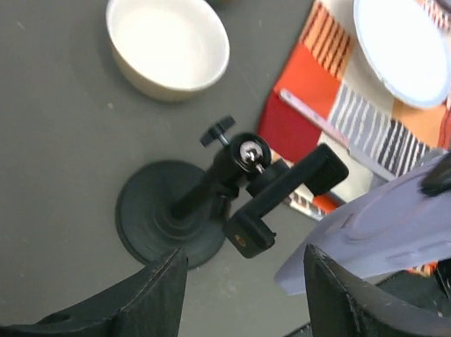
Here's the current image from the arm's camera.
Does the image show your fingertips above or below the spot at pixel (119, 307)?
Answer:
above
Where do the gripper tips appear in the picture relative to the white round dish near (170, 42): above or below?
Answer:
below
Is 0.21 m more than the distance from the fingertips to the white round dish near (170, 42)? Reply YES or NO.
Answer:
NO
